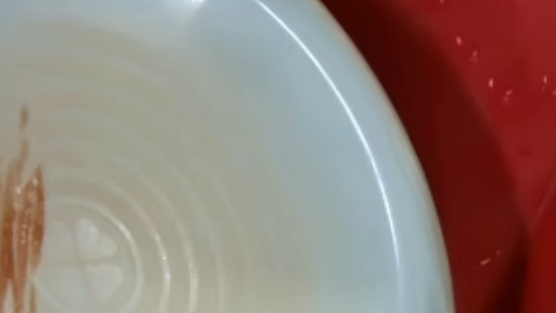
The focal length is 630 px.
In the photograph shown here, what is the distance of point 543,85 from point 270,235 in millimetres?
64

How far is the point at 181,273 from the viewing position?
0.148m

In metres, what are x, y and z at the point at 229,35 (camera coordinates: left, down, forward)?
(0.009, -0.024, 0.127)

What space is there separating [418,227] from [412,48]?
0.115 feet

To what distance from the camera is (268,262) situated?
0.137 m

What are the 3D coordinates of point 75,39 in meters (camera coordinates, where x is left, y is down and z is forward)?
(0.042, -0.025, 0.143)

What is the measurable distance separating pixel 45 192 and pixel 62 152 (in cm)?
1.2

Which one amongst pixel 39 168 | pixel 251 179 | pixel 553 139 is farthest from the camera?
pixel 39 168

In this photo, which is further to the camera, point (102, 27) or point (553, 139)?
point (102, 27)

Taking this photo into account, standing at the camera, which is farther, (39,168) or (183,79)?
(39,168)

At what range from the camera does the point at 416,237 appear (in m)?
0.120

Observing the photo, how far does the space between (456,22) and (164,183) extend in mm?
72

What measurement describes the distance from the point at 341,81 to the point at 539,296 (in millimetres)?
58

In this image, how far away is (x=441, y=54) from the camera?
0.117 m

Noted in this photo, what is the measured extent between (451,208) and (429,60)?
0.030 meters

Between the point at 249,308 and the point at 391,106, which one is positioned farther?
the point at 249,308

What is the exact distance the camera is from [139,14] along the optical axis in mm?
134

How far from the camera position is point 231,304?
145 mm

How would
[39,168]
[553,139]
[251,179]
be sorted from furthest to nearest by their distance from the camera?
[39,168] > [251,179] > [553,139]

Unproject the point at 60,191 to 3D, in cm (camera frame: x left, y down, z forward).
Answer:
(4.9, 0.8, 15.7)

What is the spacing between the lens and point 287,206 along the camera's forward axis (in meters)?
0.132

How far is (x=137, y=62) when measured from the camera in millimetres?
138

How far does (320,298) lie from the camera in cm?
13.4
